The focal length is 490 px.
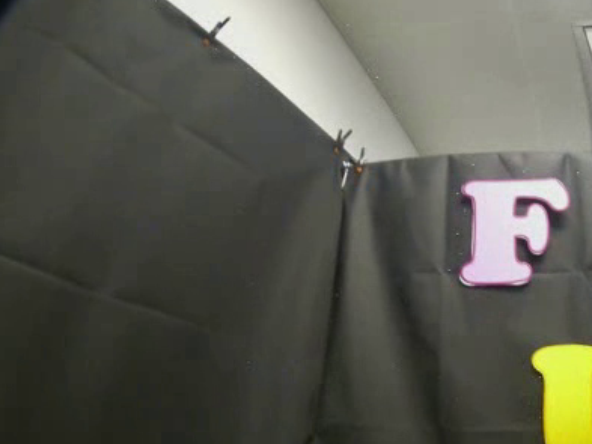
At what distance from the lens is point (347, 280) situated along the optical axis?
1.336m

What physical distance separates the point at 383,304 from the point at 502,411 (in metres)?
0.451

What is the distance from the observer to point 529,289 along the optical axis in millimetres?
1076

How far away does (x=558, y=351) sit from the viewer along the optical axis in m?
0.951

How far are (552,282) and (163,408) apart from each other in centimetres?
97.6

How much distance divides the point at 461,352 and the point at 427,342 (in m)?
0.096

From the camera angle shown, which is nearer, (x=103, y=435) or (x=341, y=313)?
(x=103, y=435)

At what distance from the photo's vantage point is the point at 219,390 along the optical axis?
3.389 ft

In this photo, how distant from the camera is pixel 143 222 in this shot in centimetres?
104.9

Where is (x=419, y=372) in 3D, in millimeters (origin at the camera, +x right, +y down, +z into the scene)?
(302, 423, 1103)

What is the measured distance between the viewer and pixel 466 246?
1.217 metres

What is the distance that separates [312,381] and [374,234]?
1.656 ft

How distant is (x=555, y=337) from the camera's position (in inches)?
38.70

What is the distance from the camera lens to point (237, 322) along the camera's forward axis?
3.765 feet

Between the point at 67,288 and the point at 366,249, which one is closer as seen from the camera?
the point at 67,288

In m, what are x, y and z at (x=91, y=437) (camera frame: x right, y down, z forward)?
(-0.428, 0.415, 0.784)

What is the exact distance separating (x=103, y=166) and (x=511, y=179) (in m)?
1.062

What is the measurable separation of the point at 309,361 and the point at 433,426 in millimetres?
403

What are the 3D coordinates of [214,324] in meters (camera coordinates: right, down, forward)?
(-0.196, 0.258, 1.094)

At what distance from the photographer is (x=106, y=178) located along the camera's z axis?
1023 mm

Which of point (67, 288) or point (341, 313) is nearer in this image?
point (67, 288)
